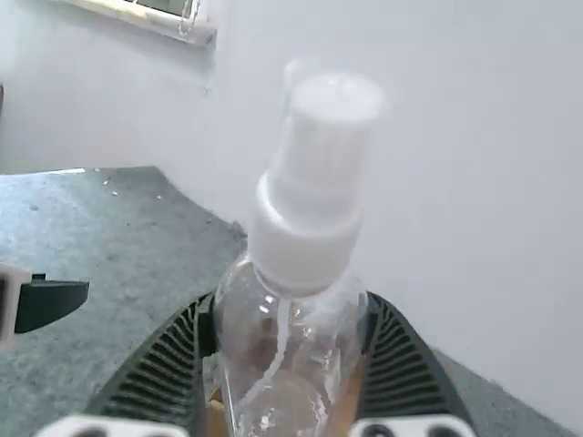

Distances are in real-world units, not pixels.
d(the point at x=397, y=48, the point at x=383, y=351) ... 19 inches.
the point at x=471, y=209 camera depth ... 19 inches.
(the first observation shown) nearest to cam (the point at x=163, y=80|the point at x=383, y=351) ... The point at x=383, y=351.
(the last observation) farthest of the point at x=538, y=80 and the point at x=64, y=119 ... The point at x=64, y=119.
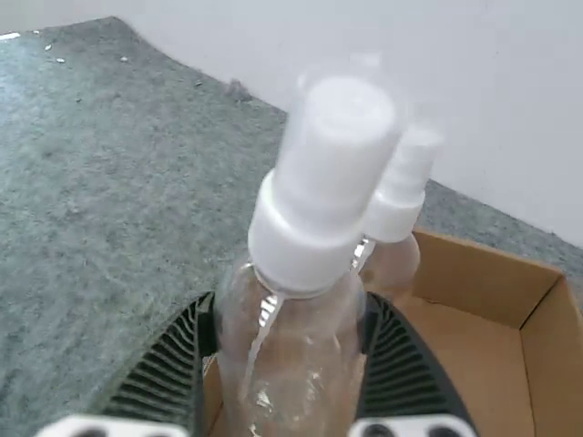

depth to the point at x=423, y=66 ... 14 inches.
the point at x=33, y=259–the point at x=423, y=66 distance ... 13 inches.
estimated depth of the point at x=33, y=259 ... 10 inches.
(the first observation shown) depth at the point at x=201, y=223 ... 24 inches.
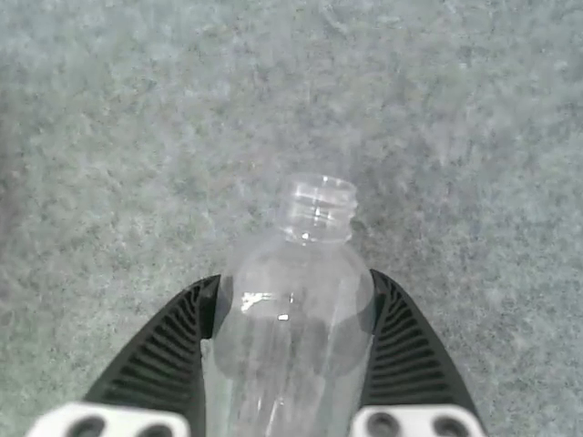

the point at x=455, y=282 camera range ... 8 inches.
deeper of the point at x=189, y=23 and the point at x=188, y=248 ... The point at x=189, y=23.
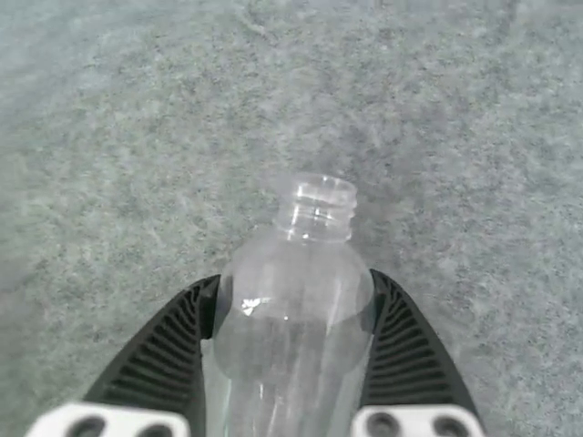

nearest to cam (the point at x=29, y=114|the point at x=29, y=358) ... The point at x=29, y=358.
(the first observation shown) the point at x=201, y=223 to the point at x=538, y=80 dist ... 18 inches.
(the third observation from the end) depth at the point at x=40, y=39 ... 19 inches.
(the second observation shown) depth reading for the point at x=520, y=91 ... 13 inches.
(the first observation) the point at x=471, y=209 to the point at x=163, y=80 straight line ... 21 inches.
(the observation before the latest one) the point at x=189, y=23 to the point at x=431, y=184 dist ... 6 inches.
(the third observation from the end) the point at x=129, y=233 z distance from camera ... 11 inches.
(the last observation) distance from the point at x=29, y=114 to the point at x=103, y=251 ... 4 inches.
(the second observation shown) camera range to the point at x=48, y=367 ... 8 inches.
